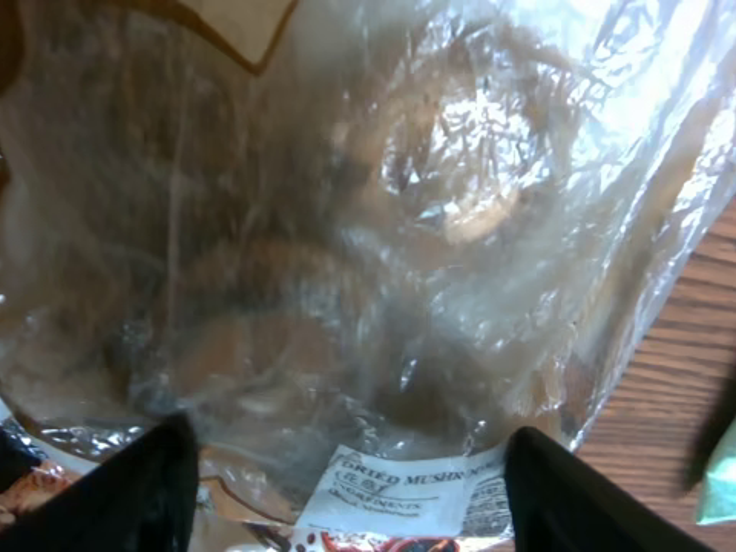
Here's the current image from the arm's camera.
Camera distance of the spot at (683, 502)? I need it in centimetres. approximately 15.8 centimetres
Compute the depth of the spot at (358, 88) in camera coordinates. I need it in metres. approximately 0.076 metres
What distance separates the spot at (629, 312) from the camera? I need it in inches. approximately 4.5 inches
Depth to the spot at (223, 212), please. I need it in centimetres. approximately 7.9 centimetres
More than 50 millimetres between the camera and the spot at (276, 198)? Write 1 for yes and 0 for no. 1
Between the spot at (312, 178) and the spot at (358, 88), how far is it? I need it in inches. approximately 0.6 inches
